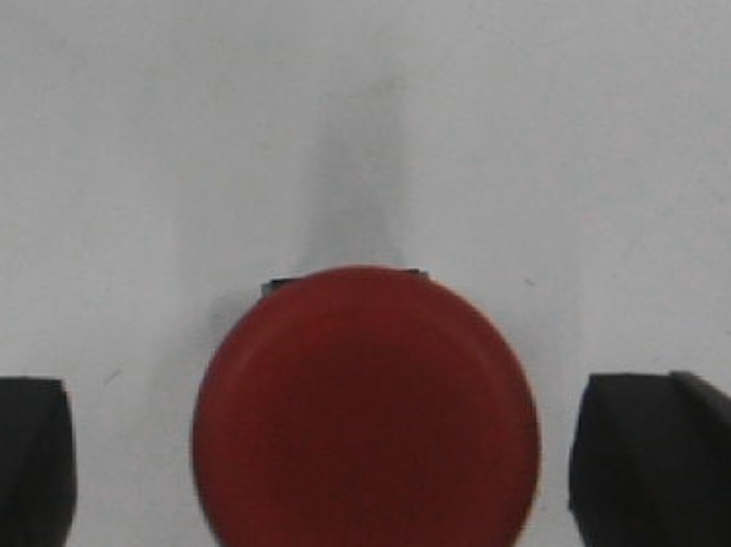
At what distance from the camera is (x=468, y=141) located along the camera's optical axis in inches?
7.50

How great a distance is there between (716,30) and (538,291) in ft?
0.209

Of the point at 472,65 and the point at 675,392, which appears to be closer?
the point at 675,392

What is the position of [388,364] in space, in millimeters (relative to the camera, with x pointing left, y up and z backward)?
(-3, -11, -114)

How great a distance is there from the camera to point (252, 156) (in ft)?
0.615

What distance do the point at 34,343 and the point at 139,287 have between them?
23mm

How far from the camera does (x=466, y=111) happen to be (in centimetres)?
19.0

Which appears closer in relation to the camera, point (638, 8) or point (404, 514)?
point (404, 514)

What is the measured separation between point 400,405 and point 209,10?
105mm

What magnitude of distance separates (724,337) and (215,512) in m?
0.120

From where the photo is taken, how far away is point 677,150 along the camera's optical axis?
193 mm

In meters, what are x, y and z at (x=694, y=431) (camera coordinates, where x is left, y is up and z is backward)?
(-0.035, -0.017, -0.106)

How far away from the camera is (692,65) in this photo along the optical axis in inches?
7.61

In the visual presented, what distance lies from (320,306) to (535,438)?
0.030 meters

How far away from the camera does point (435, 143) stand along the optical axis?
19.0 cm

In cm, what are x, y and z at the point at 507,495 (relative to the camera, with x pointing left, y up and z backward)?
(-1.6, -2.6, -11.6)

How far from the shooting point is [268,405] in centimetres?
11.3

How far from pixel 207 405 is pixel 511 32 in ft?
0.362

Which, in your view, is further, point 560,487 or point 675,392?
point 560,487

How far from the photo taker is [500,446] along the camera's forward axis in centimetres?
11.5

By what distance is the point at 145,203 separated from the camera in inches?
7.34
